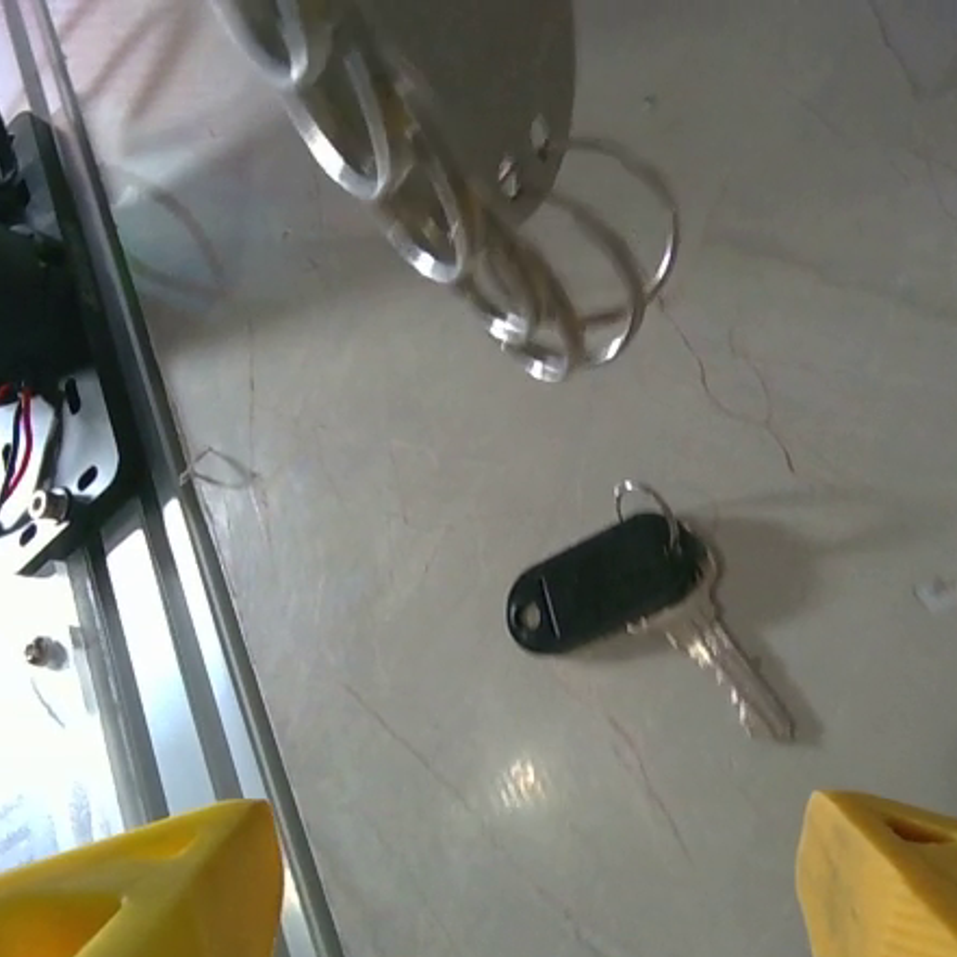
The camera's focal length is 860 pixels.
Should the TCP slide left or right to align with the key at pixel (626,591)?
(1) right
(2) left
1

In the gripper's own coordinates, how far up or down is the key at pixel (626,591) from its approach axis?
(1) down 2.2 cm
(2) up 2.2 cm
1

